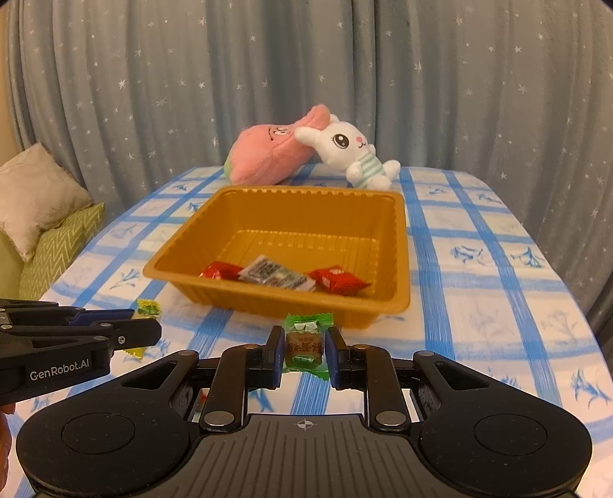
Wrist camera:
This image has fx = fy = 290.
Prompt: How much distance separates the camera from the point at column 324, row 331? A rough figure will do. Reply in plain English.
Response: The camera is 13 cm from the point at column 324, row 331.

Prompt: Estimate the distance from the camera to the point at column 481, row 84. A rough figure will do. Reply in plain English.
Response: About 57 cm from the camera.

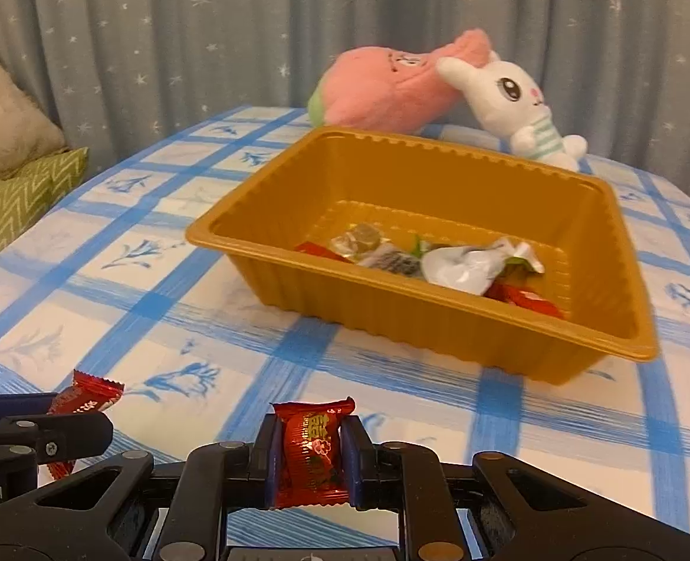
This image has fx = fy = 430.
Prompt: How much distance separates the camera from the point at column 545, row 200? A rough figure will do. Reply in plain English.
Response: The camera is 34 cm from the point at column 545, row 200.

Prompt: Estimate the distance from the camera to the point at column 256, row 399. A rough figure will do. Reply in plain English.
Response: About 23 cm from the camera.

